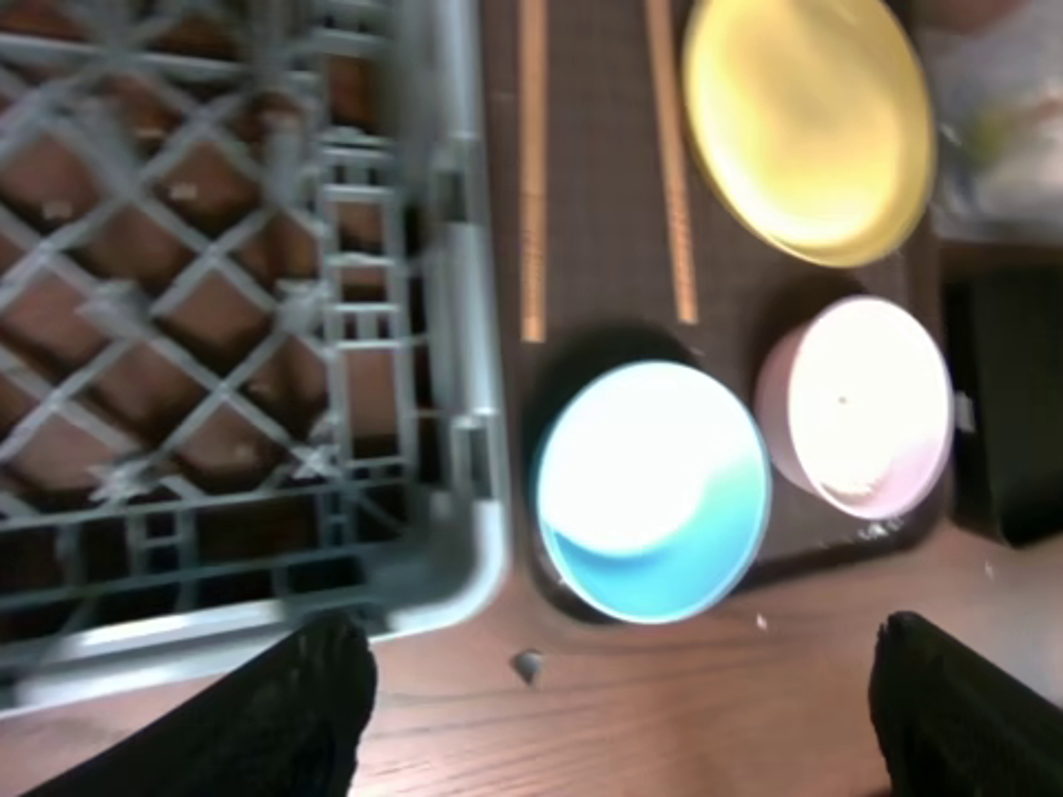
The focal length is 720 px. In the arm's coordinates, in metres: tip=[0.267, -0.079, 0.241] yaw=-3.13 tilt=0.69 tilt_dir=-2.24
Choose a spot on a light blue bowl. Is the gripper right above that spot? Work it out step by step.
Light blue bowl: at (654, 461)
Where the gripper would land: (350, 509)
Offset right in the picture ≈ 0.148 m
Offset up in the picture ≈ 0.019 m
Picture right, in the arm's axes = (cos(yaw), sin(yaw)) = (cos(-3.13), sin(-3.13)) = (-1.000, -0.012)
Picture up, in the arm's axes = (-sin(yaw), cos(yaw)) = (0.012, -1.000)
Move = offset right * picture right + offset up * picture up = 0.148 * (-1.000, -0.012) + 0.019 * (0.012, -1.000) = (-0.148, -0.021) m
Target = tip + move = (0.267, -0.079) + (-0.148, -0.021) = (0.119, -0.100) m
Distance to move = sqrt((-0.148)^2 + (-0.021)^2) = 0.149 m
Lined up (within 0.02 m)? 0.149 >= 0.02, so no
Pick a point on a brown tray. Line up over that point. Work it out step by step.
Brown tray: at (762, 288)
Where the gripper would land: (350, 509)
Offset right in the picture ≈ 0.225 m
Offset up in the picture ≈ 0.119 m
Picture right, in the arm's axes = (cos(yaw), sin(yaw)) = (cos(-3.13), sin(-3.13)) = (-1.000, -0.012)
Picture up, in the arm's axes = (-sin(yaw), cos(yaw)) = (0.012, -1.000)
Move = offset right * picture right + offset up * picture up = 0.225 * (-1.000, -0.012) + 0.119 * (0.012, -1.000) = (-0.224, -0.122) m
Target = tip + move = (0.267, -0.079) + (-0.224, -0.122) = (0.043, -0.201) m
Distance to move = sqrt((-0.224)^2 + (-0.122)^2) = 0.255 m
Already lined up (within 0.02 m)? 0.255 >= 0.02, so no
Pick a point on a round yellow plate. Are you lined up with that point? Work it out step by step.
Round yellow plate: at (807, 89)
Where the gripper would land: (350, 509)
Offset right in the picture ≈ 0.256 m
Offset up in the picture ≈ 0.245 m
Picture right, in the arm's axes = (cos(yaw), sin(yaw)) = (cos(-3.13), sin(-3.13)) = (-1.000, -0.012)
Picture up, in the arm's axes = (-sin(yaw), cos(yaw)) = (0.012, -1.000)
Move = offset right * picture right + offset up * picture up = 0.256 * (-1.000, -0.012) + 0.245 * (0.012, -1.000) = (-0.253, -0.248) m
Target = tip + move = (0.267, -0.079) + (-0.253, -0.248) = (0.014, -0.327) m
Distance to move = sqrt((-0.253)^2 + (-0.248)^2) = 0.354 m
Lined up (within 0.02 m)? 0.354 >= 0.02, so no
